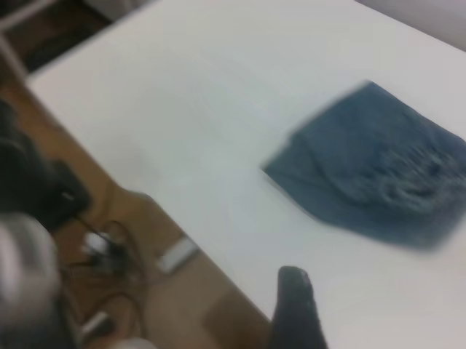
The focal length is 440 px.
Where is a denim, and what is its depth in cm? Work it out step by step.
Pixel: (371, 167)
Endpoints: (305, 125), (457, 221)
Apparent span = √((457 - 305)² + (221 - 125)²) = 180 px
Actual span ≈ 26.1 cm
Distance from the camera = focal length · actual span / apparent span = 440 · 26.1 / 180 = 63.8 cm
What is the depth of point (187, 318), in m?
1.415
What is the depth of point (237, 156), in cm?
72.1
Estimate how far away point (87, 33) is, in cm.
223.3
